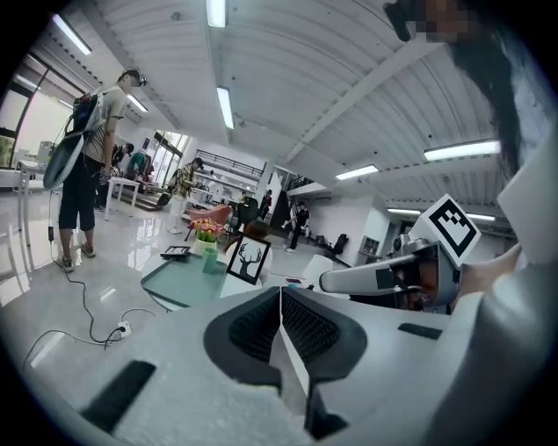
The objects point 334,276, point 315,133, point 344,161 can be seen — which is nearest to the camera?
point 334,276

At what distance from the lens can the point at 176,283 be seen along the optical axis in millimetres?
354

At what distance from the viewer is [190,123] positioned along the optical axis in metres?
2.856

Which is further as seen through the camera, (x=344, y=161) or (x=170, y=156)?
(x=170, y=156)

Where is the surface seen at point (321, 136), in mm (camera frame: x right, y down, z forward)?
(883, -1821, 2431)

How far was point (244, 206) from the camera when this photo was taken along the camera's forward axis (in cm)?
237.3

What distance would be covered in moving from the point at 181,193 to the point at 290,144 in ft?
9.122

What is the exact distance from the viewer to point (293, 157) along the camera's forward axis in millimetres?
3576

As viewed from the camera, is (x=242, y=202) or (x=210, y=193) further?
(x=210, y=193)

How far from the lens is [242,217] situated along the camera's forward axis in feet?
7.963

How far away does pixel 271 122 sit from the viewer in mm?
2451

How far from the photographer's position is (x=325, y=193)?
571.3 centimetres

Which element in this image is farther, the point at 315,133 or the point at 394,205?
the point at 394,205

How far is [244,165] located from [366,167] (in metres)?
3.789

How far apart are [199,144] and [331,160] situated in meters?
4.814

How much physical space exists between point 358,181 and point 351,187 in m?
1.316

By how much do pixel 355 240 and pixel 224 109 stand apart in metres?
5.235

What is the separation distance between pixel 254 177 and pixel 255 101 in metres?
2.127

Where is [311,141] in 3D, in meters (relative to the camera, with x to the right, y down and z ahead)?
(0.745, -1.873, 2.729)

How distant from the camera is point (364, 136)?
1928 mm

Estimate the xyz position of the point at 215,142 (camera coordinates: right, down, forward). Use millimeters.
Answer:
(-1963, -2502, 3530)

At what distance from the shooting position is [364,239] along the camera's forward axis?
13.642 feet

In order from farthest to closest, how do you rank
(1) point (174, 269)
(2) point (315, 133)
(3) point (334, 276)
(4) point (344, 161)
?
(4) point (344, 161), (2) point (315, 133), (1) point (174, 269), (3) point (334, 276)
